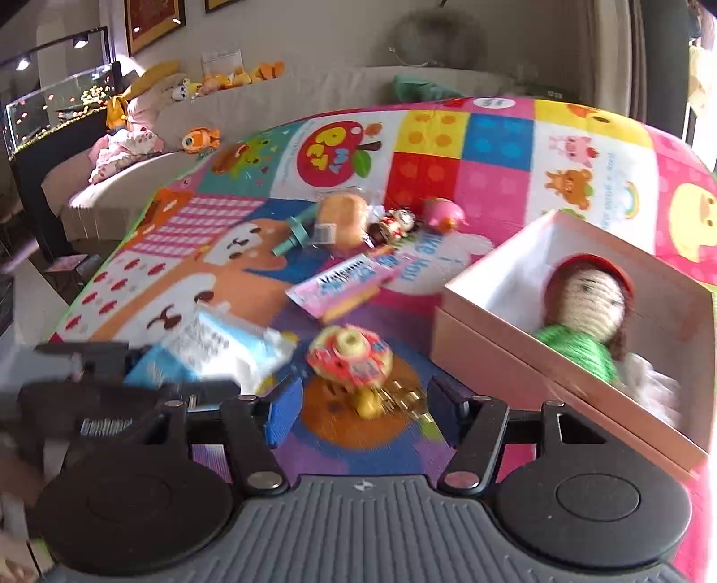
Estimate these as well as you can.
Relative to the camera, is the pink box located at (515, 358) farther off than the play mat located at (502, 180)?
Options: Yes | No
No
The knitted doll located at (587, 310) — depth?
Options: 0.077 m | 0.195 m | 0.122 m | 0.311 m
0.195 m
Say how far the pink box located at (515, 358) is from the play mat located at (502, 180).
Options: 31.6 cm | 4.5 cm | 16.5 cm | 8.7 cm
31.6 cm
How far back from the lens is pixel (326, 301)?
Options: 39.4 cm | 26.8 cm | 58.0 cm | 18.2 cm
26.8 cm
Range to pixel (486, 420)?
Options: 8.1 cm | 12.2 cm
8.1 cm
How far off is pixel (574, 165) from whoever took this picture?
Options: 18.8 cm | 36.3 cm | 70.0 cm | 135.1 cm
36.3 cm
